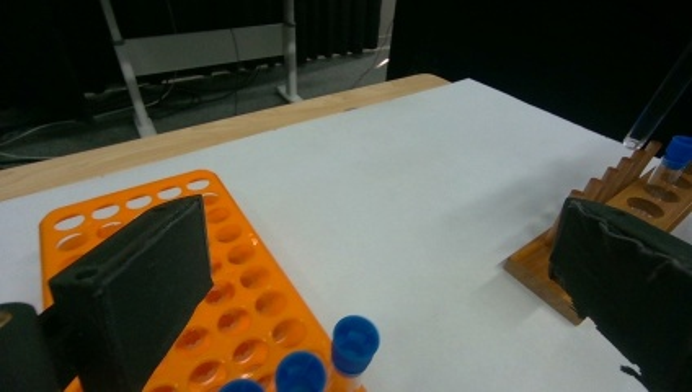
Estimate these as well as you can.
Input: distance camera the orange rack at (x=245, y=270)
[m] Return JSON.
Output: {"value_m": 0.23}
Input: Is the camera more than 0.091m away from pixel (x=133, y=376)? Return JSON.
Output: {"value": false}
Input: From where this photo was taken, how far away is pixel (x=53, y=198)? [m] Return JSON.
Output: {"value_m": 0.33}
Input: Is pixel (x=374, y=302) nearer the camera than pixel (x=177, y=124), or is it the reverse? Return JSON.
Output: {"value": "pixel (x=374, y=302)"}
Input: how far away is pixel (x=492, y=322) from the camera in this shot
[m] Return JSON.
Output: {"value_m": 0.26}
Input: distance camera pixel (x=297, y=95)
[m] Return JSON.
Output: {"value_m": 2.03}
